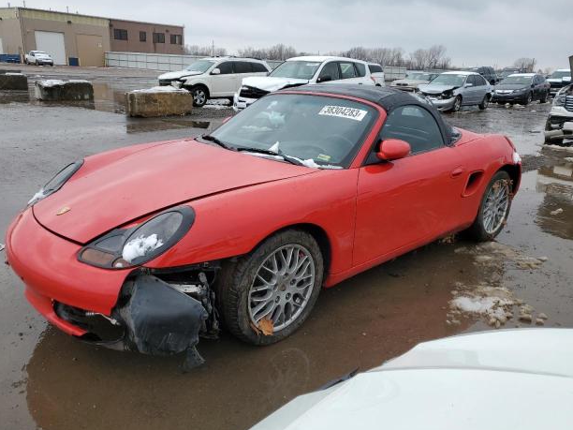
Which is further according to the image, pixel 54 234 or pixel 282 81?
pixel 282 81

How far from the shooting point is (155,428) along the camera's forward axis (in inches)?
87.5

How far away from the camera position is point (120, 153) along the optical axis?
3745 millimetres

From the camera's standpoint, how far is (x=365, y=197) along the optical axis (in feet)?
10.3

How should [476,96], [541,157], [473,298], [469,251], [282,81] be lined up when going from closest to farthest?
[473,298]
[469,251]
[541,157]
[282,81]
[476,96]

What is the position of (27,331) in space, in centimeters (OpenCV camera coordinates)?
(-161, 72, 290)

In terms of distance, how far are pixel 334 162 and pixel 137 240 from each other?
145cm

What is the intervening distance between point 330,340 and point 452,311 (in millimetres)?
1026

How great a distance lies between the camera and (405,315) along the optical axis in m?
3.33

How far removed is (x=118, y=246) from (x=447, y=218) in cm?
272

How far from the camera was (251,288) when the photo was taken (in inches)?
105

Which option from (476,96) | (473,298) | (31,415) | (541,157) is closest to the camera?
(31,415)

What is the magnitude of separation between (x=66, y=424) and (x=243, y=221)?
1.30 metres

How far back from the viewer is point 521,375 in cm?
149

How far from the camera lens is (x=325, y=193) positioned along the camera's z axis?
9.58 feet

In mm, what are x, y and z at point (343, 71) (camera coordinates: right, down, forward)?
(1659, -4199, 13787)

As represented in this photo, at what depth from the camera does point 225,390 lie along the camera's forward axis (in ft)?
8.19

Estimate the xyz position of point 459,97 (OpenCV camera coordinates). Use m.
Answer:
(6.79, -4.60, 18.54)

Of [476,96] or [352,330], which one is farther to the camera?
[476,96]

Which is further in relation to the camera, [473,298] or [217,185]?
[473,298]

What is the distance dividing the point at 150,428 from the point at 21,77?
1918 centimetres

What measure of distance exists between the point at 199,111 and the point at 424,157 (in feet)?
39.3

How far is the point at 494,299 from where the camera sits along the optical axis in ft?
11.8
